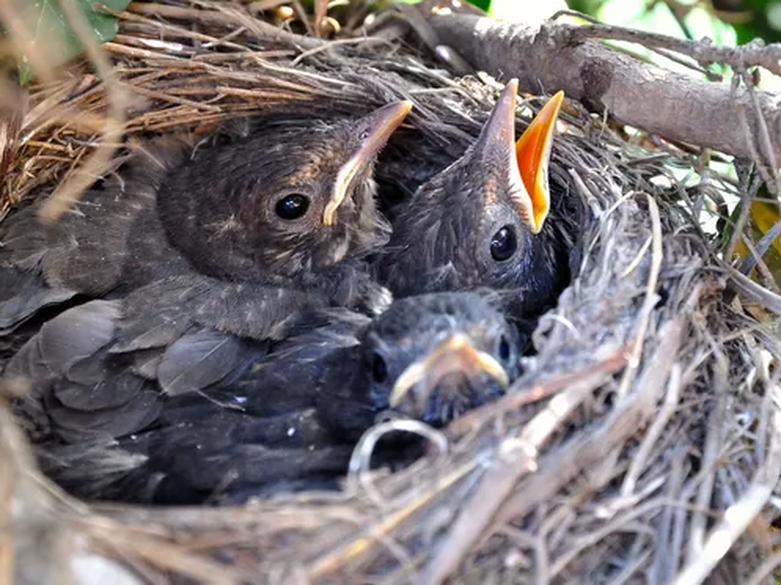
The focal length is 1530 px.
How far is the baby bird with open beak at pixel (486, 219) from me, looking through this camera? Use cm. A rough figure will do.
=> approx. 40cm
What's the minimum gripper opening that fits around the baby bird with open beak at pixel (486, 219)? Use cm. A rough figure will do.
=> approx. 4cm
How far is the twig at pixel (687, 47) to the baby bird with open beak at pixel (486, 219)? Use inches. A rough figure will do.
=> approx. 3in
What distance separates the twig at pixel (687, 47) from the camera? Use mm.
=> approx. 349mm
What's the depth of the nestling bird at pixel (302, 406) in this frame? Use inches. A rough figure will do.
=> approx. 14in
